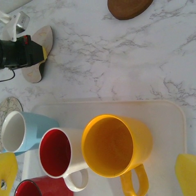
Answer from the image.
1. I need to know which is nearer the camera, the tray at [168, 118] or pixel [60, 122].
The tray at [168, 118].
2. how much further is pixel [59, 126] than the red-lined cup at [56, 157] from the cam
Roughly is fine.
Around 7 cm.
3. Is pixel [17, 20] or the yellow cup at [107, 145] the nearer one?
The yellow cup at [107, 145].
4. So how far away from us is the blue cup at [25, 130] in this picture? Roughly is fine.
Around 30 cm.
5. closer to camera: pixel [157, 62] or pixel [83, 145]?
Pixel [83, 145].
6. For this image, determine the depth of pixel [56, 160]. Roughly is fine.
Around 32 cm.
